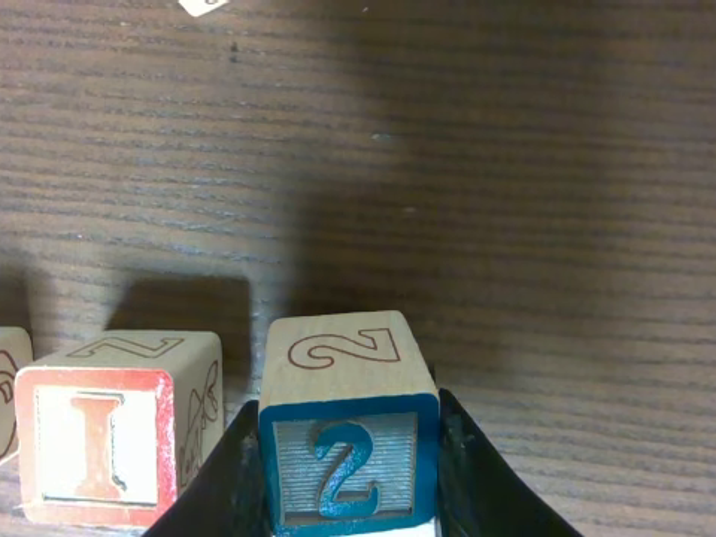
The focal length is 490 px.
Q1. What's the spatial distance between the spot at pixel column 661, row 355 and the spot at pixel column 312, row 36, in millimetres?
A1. about 108 mm

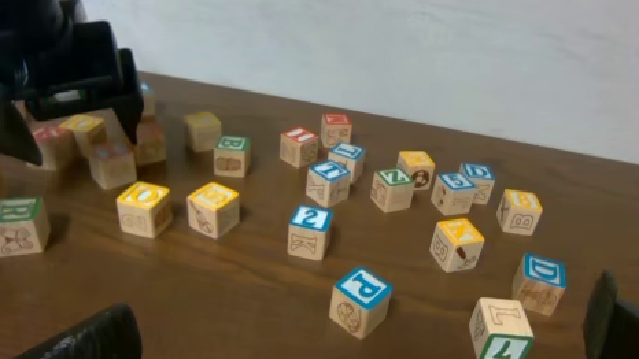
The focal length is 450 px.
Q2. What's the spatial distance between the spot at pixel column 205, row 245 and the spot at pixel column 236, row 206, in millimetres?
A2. about 40 mm

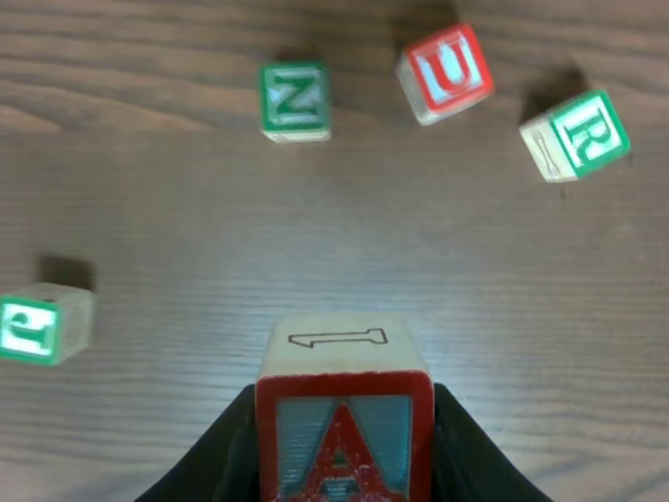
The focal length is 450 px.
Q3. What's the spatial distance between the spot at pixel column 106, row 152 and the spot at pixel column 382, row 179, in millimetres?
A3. about 140 mm

